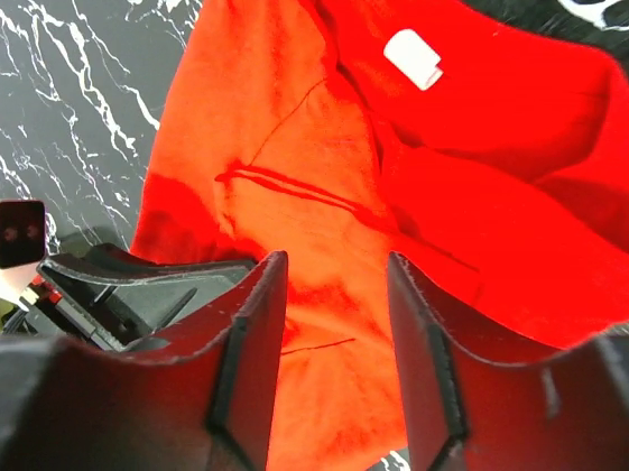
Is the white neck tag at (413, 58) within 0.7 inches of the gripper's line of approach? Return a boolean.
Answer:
False
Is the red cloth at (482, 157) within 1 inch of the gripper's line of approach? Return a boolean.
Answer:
False
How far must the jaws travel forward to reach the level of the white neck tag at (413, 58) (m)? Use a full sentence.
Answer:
In the gripper's forward direction, the gap from the tips to the white neck tag at (413, 58) measures 0.093 meters.
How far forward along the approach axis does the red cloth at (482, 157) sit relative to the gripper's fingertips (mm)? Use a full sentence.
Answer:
The approach-axis offset between the TCP and the red cloth at (482, 157) is 55 millimeters.
